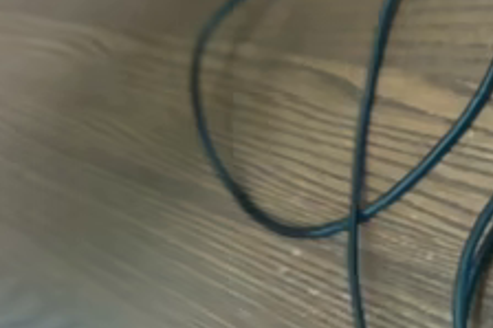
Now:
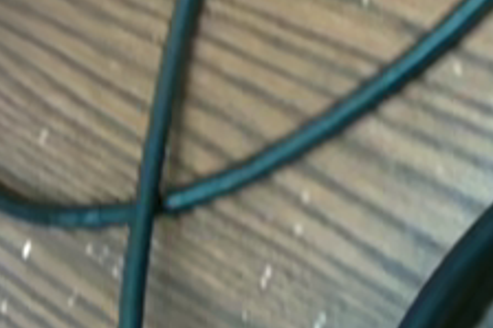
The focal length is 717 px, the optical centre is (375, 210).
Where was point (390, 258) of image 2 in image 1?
[454, 221]
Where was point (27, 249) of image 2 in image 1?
[296, 252]
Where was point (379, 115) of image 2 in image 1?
[442, 161]
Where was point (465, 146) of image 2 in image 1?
[478, 167]
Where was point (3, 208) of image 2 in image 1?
[282, 234]
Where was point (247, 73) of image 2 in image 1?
[384, 154]
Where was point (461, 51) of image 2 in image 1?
[471, 127]
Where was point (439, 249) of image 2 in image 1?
[473, 213]
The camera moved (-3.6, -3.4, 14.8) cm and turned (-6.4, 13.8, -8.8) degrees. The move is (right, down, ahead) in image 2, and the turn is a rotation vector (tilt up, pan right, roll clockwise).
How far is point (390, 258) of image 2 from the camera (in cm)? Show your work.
Match in image 1: (454, 221)
Lens distortion: small
With the camera's turn undone = (454, 221) rotated by (6.4, -13.8, 8.8) degrees = (285, 139)
Disparity in y = 139 - 258 = -119 px
Pixels from centre = 139 - 210 = -71 px
Depth = (focal length × move down - pixels from centre × move ahead) / disparity = (717 × (-3.4) - (-71) × 14.8) / (-119) = (-2437.8 - (-1050.8)) / (-119) = -1387 / (-119) = 11.7 cm
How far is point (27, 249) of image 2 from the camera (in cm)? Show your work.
Match in image 1: (296, 252)
Lens distortion: small
With the camera's turn undone = (296, 252) rotated by (6.4, -13.8, 8.8) degrees = (114, 145)
Disparity in y = 145 - 249 = -104 px
Pixels from centre = 145 - 210 = -65 px
Depth = (focal length × move down - pixels from centre × move ahead) / disparity = (717 × (-3.4) - (-65) × 14.8) / (-104) = (-2437.8 - (-962)) / (-104) = -1475.8 / (-104) = 14.2 cm
